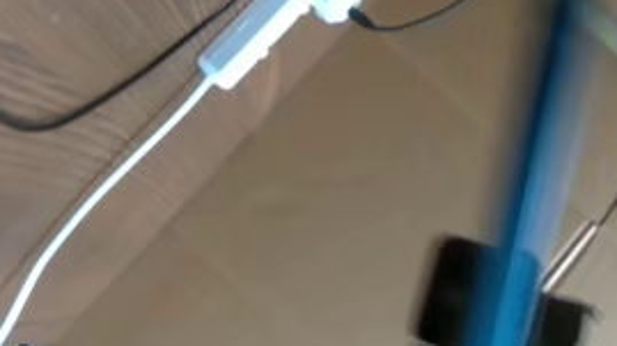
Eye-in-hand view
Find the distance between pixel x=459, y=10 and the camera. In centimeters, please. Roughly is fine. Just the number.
104
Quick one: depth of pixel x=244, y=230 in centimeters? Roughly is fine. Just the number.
101
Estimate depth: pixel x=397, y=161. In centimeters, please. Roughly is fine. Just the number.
102
